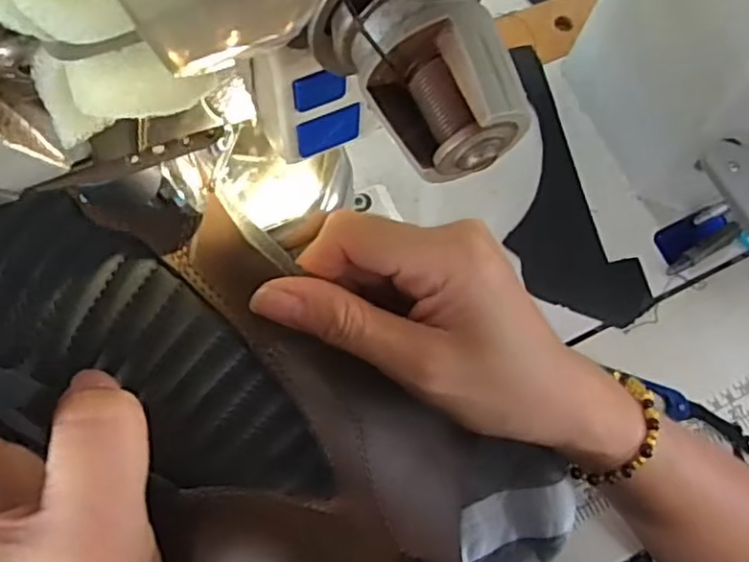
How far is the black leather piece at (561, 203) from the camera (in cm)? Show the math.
Edges: (509, 50), (642, 314)
Real size ≈ 19.8 cm
Apparent size = √((642 − 509)² + (314 − 50)²) = 296 px
Focal length ≈ 670 px
Depth = focal length × real size ÷ apparent size = 670 × 19.8 ÷ 296 = 44.8 cm
